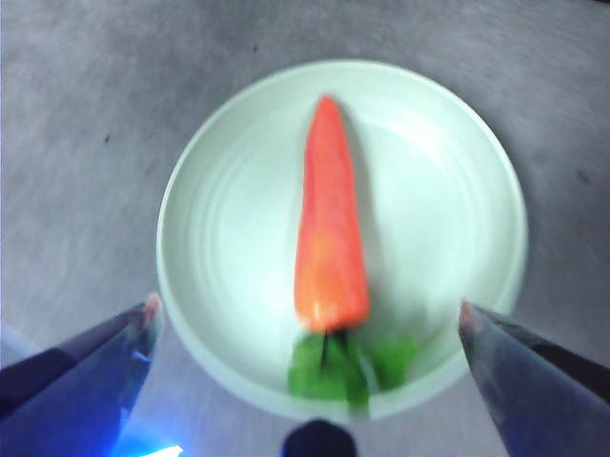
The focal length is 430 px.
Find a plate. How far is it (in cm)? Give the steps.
Pixel: (441, 208)
Opposite edges: (157, 240), (526, 240)
Apparent size = 526 - 157 = 369 px
Physical size ≈ 19.7 cm
Depth = focal length × physical size / apparent size = 430 × 19.7 / 369 = 23.0 cm
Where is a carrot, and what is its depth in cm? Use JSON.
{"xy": [331, 292], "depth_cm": 20.8}
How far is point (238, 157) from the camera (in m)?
0.268
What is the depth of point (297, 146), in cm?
26.8
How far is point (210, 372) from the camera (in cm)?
23.6
